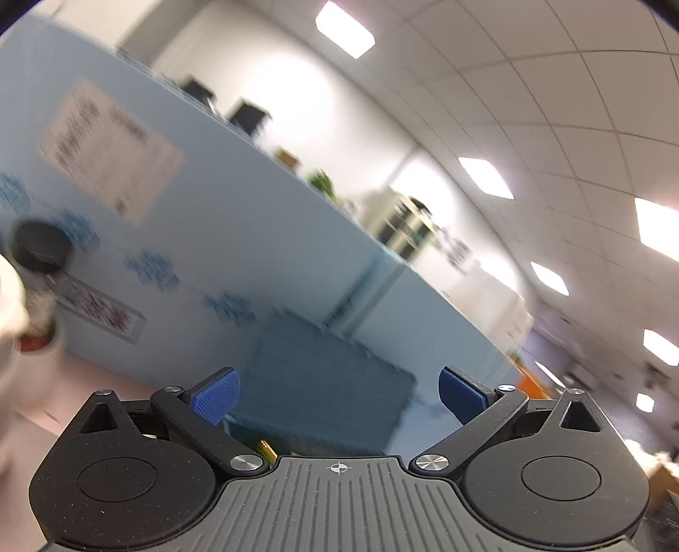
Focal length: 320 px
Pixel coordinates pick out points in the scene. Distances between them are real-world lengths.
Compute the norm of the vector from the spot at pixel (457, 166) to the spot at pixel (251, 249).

418.3 cm

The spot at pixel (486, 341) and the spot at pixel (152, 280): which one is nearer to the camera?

the spot at pixel (152, 280)

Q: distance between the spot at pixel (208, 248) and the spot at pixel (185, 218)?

3.5 cm

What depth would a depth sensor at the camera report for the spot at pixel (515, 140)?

228.1 cm

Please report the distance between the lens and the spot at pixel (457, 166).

376.4 cm

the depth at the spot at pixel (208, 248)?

25.7 cm

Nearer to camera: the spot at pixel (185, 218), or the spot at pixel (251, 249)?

the spot at pixel (185, 218)

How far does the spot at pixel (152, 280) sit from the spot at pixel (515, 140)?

299.1 cm

